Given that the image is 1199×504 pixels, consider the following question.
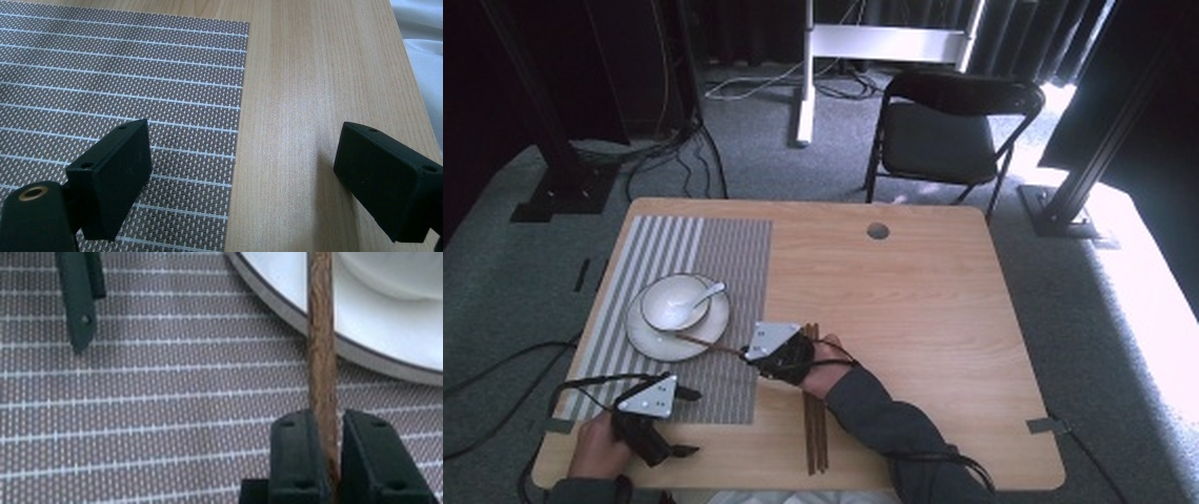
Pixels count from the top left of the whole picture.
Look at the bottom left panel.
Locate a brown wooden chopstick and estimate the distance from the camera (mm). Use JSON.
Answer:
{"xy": [321, 319], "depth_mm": 115}

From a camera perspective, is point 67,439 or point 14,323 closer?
point 67,439

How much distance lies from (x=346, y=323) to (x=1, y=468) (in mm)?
140

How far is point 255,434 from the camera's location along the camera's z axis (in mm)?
178

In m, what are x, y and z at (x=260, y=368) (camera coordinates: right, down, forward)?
(0.016, -0.003, 0.196)

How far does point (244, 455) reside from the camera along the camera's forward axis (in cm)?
17.2

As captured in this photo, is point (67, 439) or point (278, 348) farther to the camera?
point (278, 348)

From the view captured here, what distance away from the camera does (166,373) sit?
7.42 inches

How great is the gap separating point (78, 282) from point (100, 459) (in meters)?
0.057

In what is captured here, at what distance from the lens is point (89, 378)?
0.182 meters

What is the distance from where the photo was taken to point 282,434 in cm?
9.4

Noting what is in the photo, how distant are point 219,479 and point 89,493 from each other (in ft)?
0.135

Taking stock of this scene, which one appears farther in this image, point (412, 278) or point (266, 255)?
point (266, 255)

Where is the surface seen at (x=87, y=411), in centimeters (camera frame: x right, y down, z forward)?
(-4.5, 1.2, 17.4)

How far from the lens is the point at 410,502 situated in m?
0.071

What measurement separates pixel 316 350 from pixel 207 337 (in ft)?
0.311

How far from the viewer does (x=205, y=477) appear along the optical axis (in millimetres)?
165

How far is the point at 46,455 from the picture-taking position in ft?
0.534
